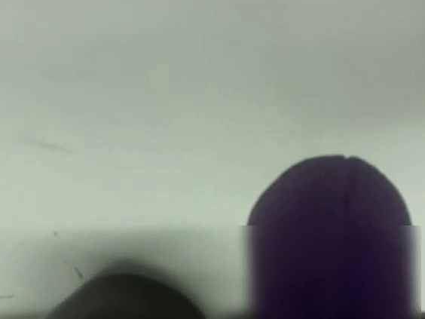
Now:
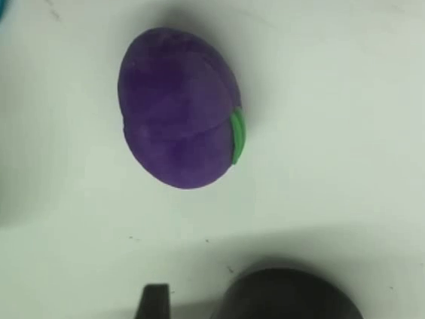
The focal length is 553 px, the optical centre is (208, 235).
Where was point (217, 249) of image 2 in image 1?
[65, 246]
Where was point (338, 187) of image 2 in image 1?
[208, 181]
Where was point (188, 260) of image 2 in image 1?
[31, 256]
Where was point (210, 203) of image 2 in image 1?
[62, 185]
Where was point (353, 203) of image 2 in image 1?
[224, 203]
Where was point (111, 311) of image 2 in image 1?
out of view
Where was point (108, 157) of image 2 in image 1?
out of view
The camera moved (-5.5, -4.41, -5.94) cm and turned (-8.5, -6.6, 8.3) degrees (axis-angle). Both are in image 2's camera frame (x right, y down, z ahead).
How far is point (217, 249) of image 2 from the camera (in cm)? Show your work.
Match in image 1: (65, 246)
Lens distortion: small
With the camera's turn undone = (65, 246) rotated by (8.5, 6.6, -8.3) degrees = (128, 180)
Parallax in x = 128 - 217 = -89 px
Pixels from centre = 128 - 208 = -80 px
Depth = (focal length × move right - pixels from centre × move ahead) / parallax = (553 × (-5.5) - (-80) × (-5.94)) / (-89) = (-3041.5 - 475.2) / (-89) = -3516.7 / (-89) = 39.5 cm
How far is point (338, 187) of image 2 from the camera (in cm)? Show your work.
Match in image 1: (208, 181)
Lens distortion: small
With the camera's turn undone = (208, 181) rotated by (8.5, 6.6, -8.3) degrees = (259, 92)
Parallax in y = 92 - 187 = -95 px
Pixels from centre = 92 - 235 = -143 px
Depth = (focal length × move down - pixels from centre × move ahead) / parallax = (553 × (-4.41) - (-143) × (-5.94)) / (-95) = (-2438.73 - 849.42) / (-95) = -3288.15 / (-95) = 34.6 cm
